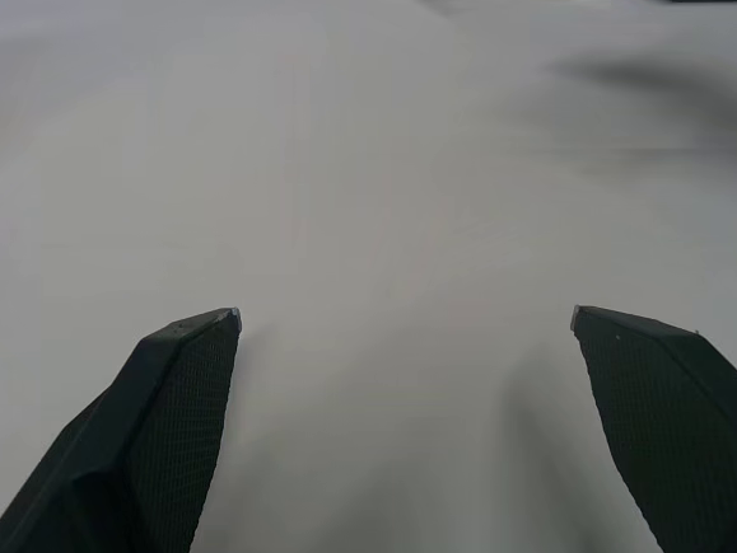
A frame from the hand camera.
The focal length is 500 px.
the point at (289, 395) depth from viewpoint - 4.3 inches
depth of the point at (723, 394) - 2.5 inches
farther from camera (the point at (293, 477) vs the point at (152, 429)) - the point at (293, 477)
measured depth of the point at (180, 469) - 2.7 inches
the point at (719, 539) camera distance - 2.4 inches
